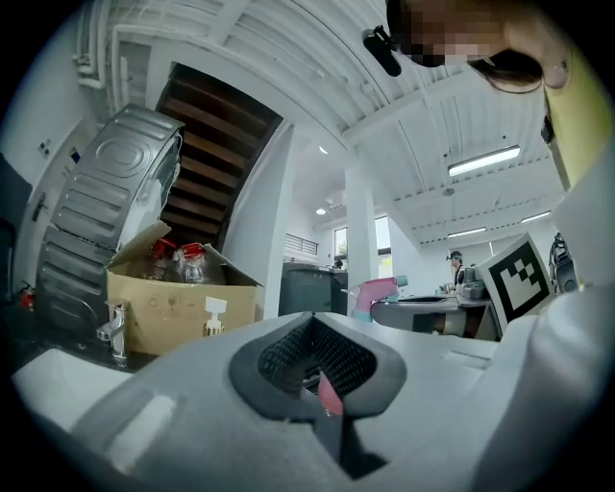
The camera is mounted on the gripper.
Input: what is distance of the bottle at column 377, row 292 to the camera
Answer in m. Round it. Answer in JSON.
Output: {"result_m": 0.2}
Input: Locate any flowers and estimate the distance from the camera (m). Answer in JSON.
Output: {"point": null, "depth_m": null}
